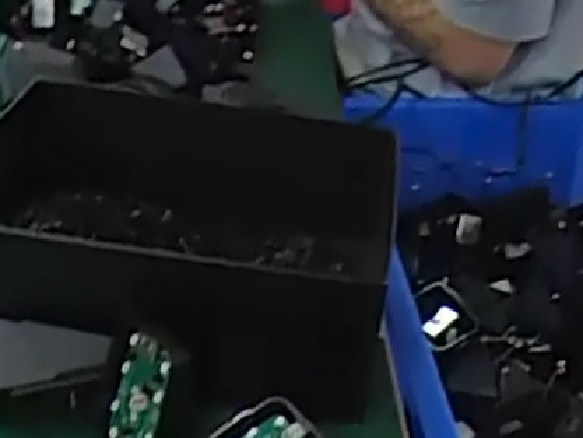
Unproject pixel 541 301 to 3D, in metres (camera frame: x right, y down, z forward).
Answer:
(0.200, 0.066, 0.817)

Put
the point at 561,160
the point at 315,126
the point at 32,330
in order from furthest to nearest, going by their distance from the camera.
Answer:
the point at 561,160
the point at 315,126
the point at 32,330

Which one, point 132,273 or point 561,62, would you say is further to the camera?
point 561,62

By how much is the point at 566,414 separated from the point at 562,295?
170mm

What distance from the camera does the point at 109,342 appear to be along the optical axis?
49.5 cm

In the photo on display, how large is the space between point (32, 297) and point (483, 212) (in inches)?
20.01

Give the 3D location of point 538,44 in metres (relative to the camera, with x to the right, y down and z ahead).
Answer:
(0.218, -0.154, 0.906)

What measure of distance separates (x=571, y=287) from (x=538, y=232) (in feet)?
0.258

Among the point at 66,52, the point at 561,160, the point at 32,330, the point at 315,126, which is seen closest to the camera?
the point at 32,330

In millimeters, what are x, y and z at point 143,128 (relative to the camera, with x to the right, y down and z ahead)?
(-93, -57, 641)

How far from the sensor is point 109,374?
0.493 metres

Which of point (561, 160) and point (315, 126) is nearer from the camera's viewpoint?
point (315, 126)

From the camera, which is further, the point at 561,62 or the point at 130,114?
the point at 561,62

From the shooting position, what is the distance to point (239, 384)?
0.531 m

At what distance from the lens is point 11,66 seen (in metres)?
0.751

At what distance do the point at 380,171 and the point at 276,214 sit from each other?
8.2cm

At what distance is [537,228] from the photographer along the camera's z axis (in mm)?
898

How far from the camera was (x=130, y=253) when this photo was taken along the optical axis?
18.95 inches

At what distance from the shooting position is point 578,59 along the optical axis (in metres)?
0.956

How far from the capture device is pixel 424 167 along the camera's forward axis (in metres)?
0.807

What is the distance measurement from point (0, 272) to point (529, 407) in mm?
400

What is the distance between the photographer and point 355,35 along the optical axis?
1039mm

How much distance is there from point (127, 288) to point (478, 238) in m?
0.514
